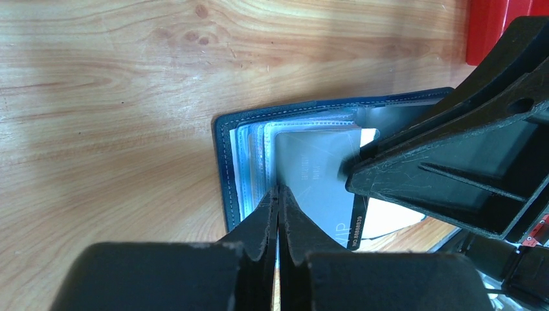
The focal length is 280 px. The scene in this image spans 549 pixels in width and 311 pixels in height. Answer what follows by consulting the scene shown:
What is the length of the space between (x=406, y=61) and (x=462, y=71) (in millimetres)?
108

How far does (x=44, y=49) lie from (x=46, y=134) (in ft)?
0.092

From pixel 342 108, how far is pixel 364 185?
0.148 feet

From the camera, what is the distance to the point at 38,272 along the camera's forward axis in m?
0.108

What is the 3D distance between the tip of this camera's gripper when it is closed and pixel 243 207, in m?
0.021

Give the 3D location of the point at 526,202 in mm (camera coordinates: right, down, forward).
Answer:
(113, 20, 127)

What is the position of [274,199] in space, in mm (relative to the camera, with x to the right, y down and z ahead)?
(-2, 18, 121)

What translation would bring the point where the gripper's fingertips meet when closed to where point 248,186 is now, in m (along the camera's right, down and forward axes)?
(-0.015, -0.002, 0.001)

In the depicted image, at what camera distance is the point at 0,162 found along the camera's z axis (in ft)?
0.299

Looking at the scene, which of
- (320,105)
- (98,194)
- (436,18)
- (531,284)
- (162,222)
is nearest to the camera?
(98,194)

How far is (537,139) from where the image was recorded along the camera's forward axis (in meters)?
0.124

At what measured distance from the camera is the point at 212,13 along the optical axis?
0.116 metres

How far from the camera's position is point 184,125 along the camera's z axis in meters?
0.125

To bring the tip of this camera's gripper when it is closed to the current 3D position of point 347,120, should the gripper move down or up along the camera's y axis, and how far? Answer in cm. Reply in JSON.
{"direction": "up", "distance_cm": 3.8}

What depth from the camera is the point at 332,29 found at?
6.23 inches

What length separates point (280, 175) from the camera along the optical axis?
14.9cm

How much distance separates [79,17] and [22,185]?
0.200 feet

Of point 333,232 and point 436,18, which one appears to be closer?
point 333,232

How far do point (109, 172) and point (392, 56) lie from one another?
19.1 cm

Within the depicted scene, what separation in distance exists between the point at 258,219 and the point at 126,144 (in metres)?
0.063

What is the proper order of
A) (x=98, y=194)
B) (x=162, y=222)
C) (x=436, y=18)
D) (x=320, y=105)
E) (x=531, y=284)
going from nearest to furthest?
(x=98, y=194) → (x=162, y=222) → (x=320, y=105) → (x=436, y=18) → (x=531, y=284)

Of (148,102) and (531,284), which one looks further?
(531,284)

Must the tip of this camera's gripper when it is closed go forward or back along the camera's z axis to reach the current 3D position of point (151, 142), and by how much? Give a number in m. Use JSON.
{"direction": "back", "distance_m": 0.031}

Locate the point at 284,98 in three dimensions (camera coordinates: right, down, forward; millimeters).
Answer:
(3, -33, 153)

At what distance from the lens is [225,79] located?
0.129 meters

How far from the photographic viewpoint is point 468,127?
0.408 ft
